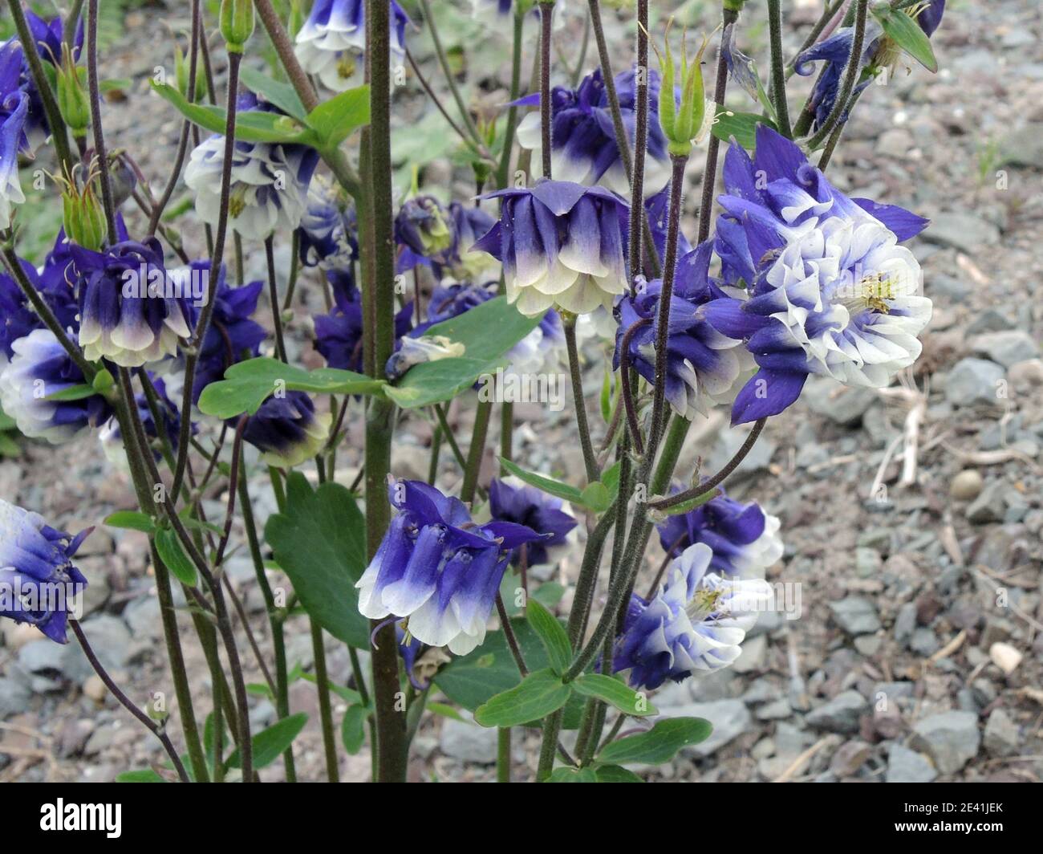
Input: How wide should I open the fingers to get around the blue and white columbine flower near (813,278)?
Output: 54 mm.
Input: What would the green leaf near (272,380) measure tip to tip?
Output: 43 mm.
